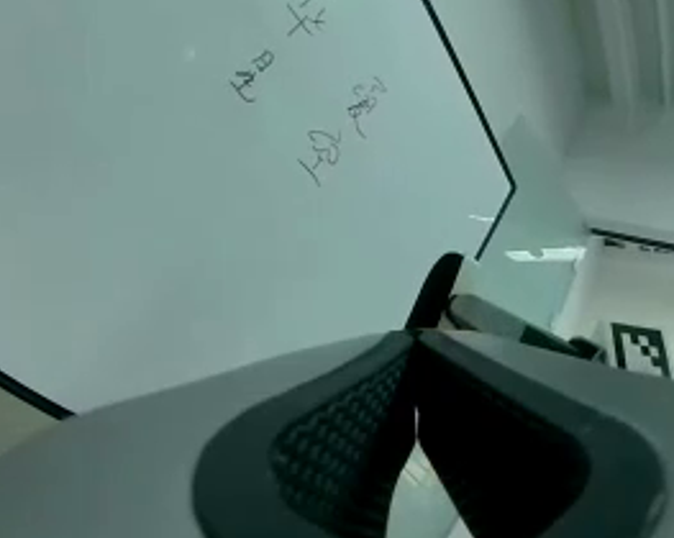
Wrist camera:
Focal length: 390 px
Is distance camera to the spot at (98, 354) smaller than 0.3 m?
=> nope
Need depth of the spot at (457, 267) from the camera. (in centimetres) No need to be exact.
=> ~33 cm
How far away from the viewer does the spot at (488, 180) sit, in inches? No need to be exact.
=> ~34 in
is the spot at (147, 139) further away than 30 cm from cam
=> yep
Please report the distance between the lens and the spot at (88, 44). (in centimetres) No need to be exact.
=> ~35 cm
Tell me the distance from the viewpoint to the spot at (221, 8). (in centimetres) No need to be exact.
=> ~42 cm
